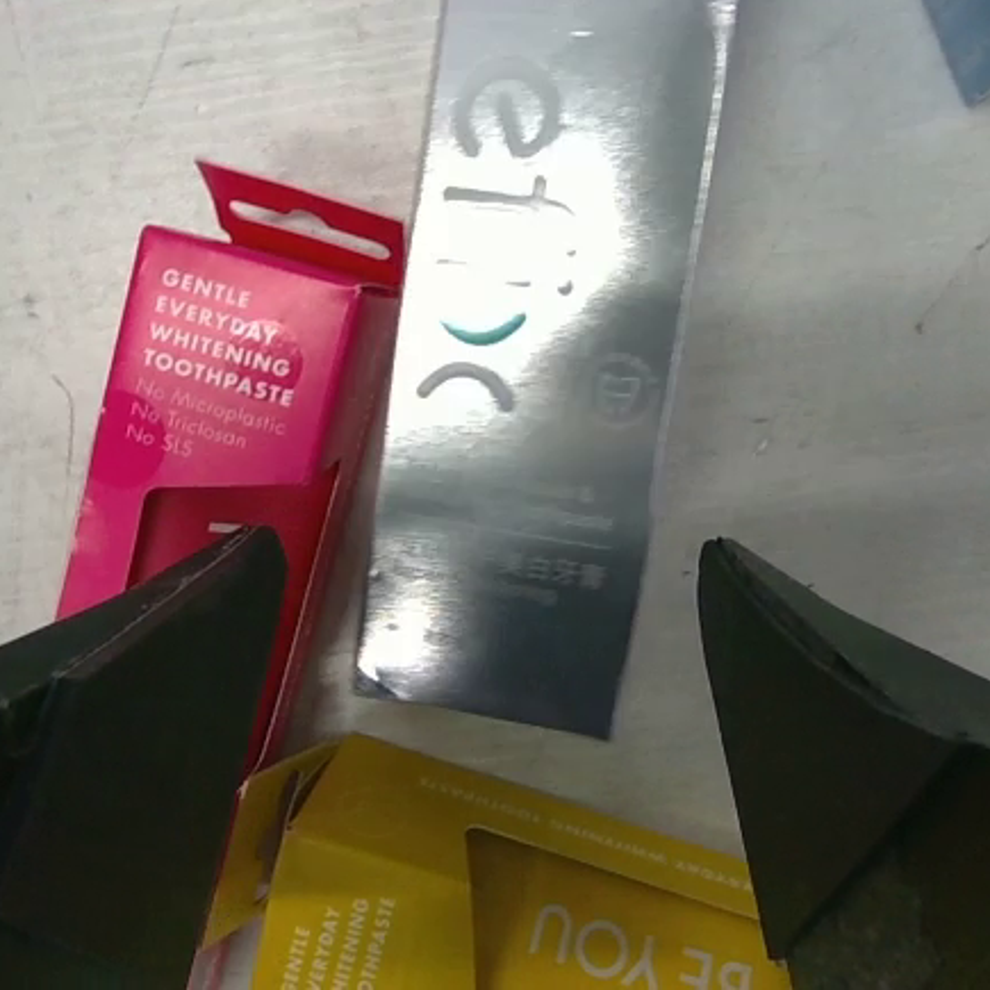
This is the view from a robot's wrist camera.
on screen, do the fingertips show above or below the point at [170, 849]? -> Above.
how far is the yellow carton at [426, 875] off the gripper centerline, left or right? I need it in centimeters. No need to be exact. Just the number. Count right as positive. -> -1
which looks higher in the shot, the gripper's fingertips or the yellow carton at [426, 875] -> The gripper's fingertips.
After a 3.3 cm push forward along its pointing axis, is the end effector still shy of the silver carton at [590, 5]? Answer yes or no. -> Yes.
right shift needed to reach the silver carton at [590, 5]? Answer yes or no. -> Yes.
